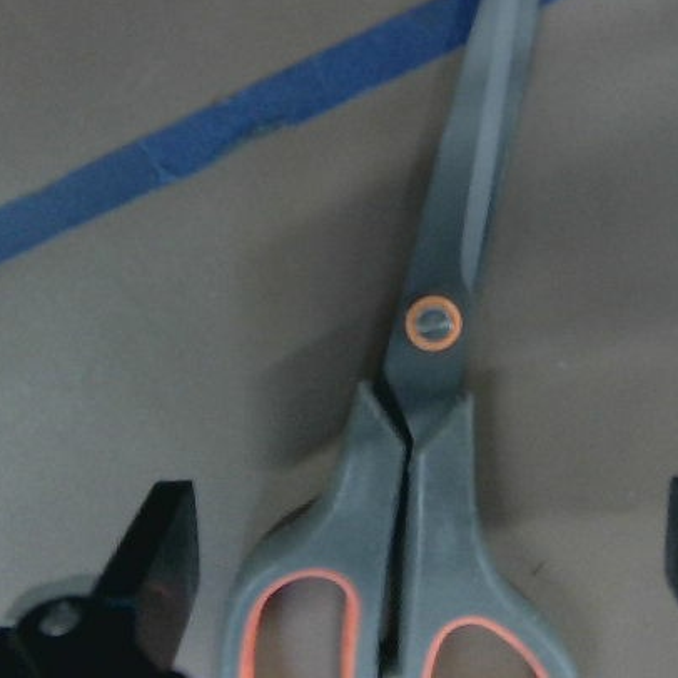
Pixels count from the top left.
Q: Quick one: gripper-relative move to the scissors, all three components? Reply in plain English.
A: Head 0.007 m to the left, 0.002 m up and 0.007 m forward.
